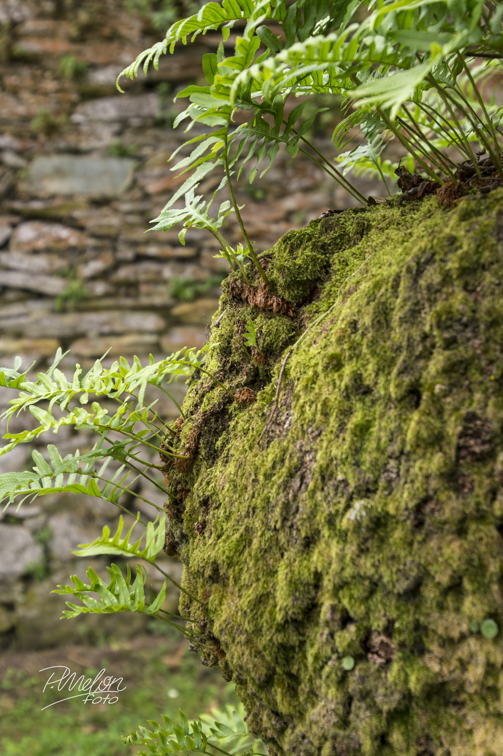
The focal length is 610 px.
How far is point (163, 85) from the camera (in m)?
1.677
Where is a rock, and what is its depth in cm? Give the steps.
Pixel: (96, 323)
Endpoints: (29, 326), (162, 320)
Apparent size = √((162 − 29)² + (326 − 320)²) = 133 px
True size ≈ 36.9 cm
Distance from the camera = focal length × true size ÷ apparent size = 610 × 36.9 ÷ 133 = 169.2 cm
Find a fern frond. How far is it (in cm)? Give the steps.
Pixel: (124, 544)
Endpoints: (72, 552), (165, 538)
Apparent size = √((165 − 72)² + (552 − 538)²) = 94 px
True size ≈ 6.9 cm
Distance from the camera = focal length × true size ÷ apparent size = 610 × 6.9 ÷ 94 = 44.8 cm
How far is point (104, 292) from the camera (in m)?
1.698
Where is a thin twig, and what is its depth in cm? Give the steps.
Pixel: (298, 342)
Endpoints: (256, 442), (371, 252)
Apparent size = √((371 − 256)² + (442 − 252)²) = 222 px
True size ≈ 18.6 cm
Distance from the camera = focal length × true size ÷ apparent size = 610 × 18.6 ÷ 222 = 51.1 cm
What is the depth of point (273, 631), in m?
0.441
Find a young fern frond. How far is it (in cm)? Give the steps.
Pixel: (118, 597)
Endpoints: (59, 585), (204, 638)
Apparent size = √((204 − 59)² + (638 − 585)²) = 154 px
True size ≈ 12.8 cm
Distance from the camera = focal length × true size ÷ apparent size = 610 × 12.8 ÷ 154 = 50.7 cm
